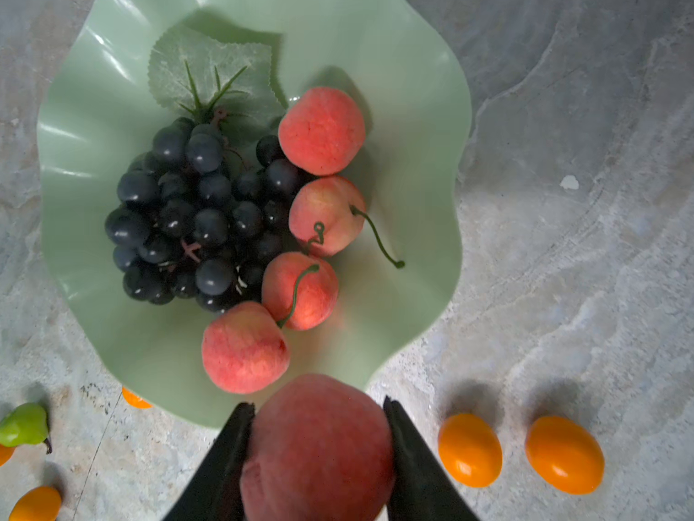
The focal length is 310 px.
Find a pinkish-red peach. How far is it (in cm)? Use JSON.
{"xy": [244, 348], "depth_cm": 13.0}
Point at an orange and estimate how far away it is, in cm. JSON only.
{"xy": [565, 455], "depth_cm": 15.2}
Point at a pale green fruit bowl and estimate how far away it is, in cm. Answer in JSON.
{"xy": [348, 36], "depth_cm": 14.6}
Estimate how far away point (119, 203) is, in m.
0.193
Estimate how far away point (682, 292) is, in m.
0.158
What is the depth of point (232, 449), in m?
0.073
